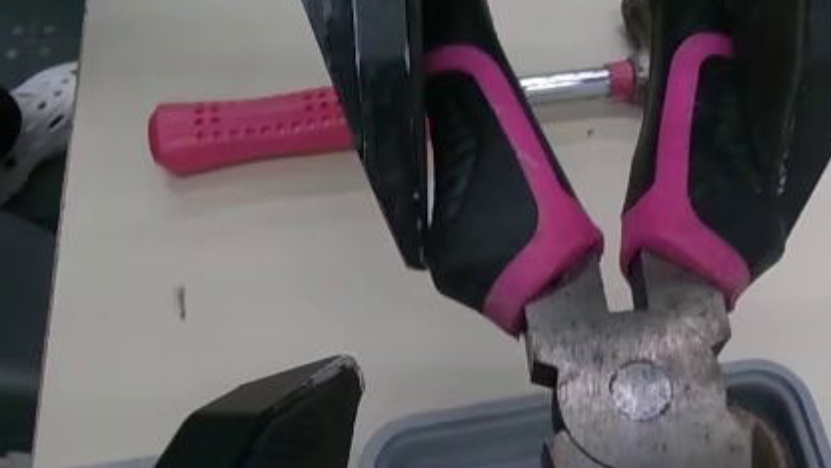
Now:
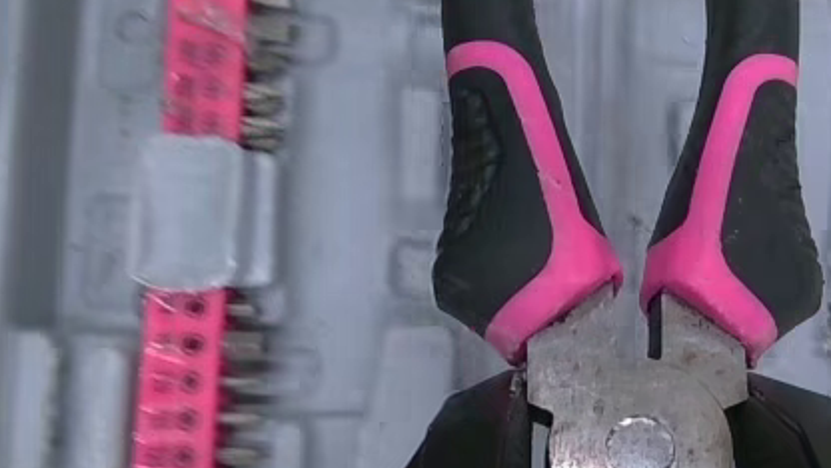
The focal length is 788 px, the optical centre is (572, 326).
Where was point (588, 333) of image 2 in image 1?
moved
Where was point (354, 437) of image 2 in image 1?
out of view
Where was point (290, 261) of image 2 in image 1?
out of view
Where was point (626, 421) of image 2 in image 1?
moved
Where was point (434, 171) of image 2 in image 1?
out of view
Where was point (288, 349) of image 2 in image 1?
out of view
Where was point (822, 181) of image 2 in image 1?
out of view
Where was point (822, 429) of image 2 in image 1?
on the gripper
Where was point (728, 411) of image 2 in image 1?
on the gripper
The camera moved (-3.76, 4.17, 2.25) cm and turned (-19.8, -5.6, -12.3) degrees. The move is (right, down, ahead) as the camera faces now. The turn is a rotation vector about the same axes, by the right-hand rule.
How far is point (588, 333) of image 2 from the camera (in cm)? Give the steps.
Match in image 1: it moved, so can't triangulate
Depth ≈ 8.8 cm
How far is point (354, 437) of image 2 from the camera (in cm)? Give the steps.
Match in image 1: out of view, so can't triangulate
Depth ≈ 16.8 cm
